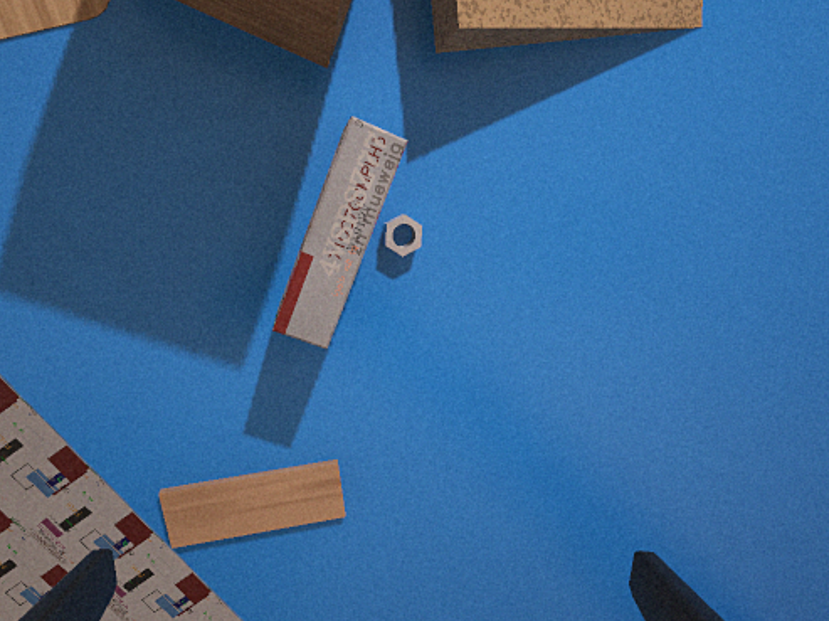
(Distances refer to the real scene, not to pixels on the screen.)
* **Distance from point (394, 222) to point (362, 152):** 3.6 cm
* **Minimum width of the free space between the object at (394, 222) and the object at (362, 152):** 0.7 cm
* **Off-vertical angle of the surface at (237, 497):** 90 deg
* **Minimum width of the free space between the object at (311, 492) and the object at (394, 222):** 8.5 cm
